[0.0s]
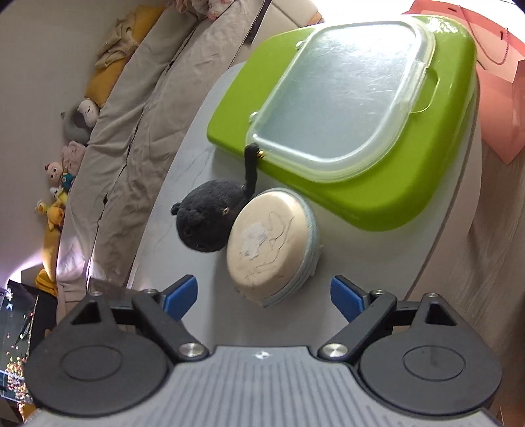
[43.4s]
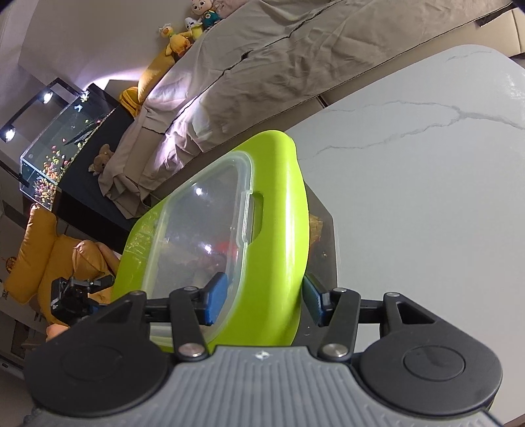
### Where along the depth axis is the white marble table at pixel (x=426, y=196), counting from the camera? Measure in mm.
248 millimetres

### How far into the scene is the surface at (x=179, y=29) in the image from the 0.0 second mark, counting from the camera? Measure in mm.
1033 millimetres

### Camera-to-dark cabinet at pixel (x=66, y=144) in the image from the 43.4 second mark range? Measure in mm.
1243 millimetres

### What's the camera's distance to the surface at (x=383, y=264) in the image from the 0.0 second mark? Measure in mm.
185 millimetres

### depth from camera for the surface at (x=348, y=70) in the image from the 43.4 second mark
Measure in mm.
715 millimetres

